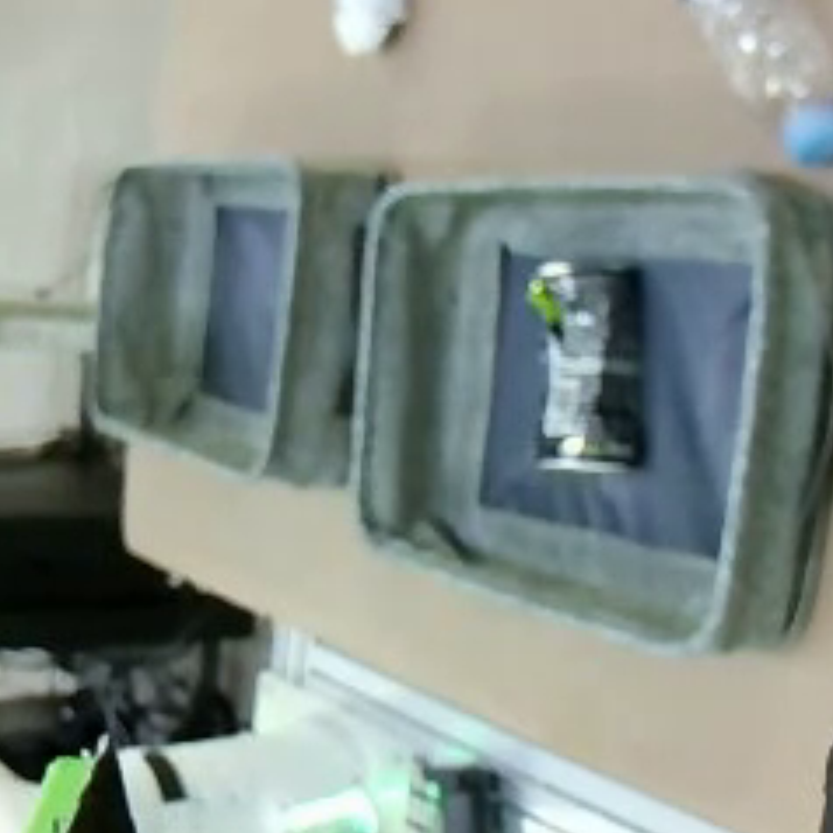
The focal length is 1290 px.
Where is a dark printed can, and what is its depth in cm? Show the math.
Position in the image: (582, 302)
Edges: (583, 266), (591, 469)
Size in the image = sqrt((591 - 583)**2 + (469 - 266)**2) = 203 px
Physical size ~ 10.8 cm
Depth = focal length * physical size / size in the image = 1290 * 10.8 / 203 = 68.6 cm
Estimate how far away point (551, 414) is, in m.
0.686
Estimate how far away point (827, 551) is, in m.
0.596
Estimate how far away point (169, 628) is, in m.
2.391
